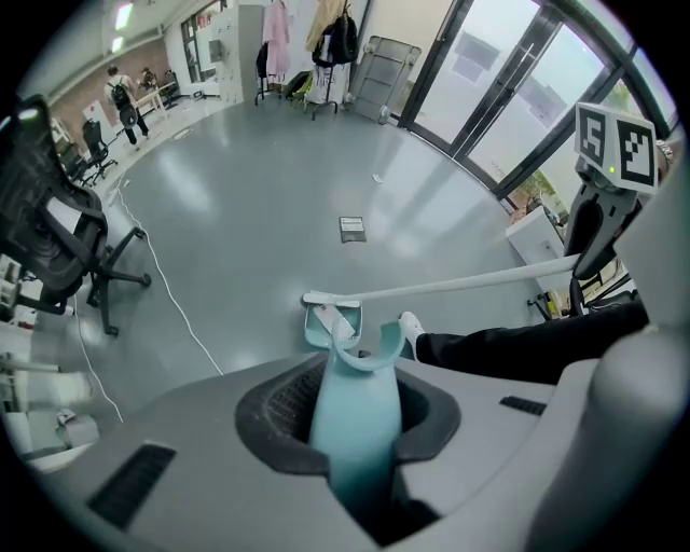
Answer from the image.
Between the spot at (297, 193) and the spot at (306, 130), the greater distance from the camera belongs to the spot at (306, 130).
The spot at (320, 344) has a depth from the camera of 2.2 ft.
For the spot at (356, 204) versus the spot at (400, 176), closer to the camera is the spot at (356, 204).
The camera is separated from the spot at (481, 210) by 4.6 ft.
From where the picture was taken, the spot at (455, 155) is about 5.6 ft away.
